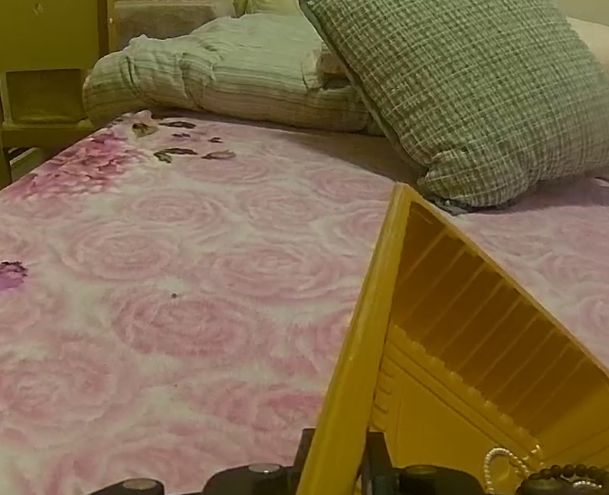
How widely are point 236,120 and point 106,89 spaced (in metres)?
0.244

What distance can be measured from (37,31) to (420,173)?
3.267 feet

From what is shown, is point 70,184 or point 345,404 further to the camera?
point 70,184

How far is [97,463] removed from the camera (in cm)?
28.5

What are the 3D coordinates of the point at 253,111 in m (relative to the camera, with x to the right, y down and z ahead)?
(-0.087, -0.228, 0.936)

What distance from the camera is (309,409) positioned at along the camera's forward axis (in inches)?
13.59

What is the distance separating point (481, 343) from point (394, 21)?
1.815 ft

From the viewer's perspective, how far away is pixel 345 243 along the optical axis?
1.868 feet

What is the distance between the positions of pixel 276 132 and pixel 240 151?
0.404ft

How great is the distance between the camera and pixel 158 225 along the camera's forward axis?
1.865 ft

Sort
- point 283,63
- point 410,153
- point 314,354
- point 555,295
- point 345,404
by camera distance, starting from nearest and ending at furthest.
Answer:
point 345,404 → point 314,354 → point 555,295 → point 410,153 → point 283,63

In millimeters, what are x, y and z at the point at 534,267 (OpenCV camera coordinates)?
(242, 18, 570)

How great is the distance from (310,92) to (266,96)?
0.072m

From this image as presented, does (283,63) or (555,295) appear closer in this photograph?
(555,295)

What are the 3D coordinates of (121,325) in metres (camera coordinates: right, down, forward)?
(-0.137, 0.056, 0.409)

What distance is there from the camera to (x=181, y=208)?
0.611m

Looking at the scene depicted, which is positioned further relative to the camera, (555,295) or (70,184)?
(70,184)

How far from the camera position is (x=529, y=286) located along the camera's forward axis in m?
0.532

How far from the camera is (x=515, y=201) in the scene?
0.734m

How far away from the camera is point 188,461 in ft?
0.969

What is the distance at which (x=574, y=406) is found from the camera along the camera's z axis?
32.8 cm

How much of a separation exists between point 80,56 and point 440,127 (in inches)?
35.77

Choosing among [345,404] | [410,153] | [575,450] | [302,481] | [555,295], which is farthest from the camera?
[410,153]
